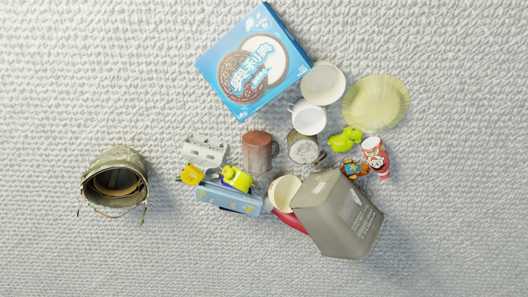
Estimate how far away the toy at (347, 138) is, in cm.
110.3
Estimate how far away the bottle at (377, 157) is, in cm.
112.3
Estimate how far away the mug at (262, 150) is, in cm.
111.4
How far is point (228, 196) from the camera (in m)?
1.120
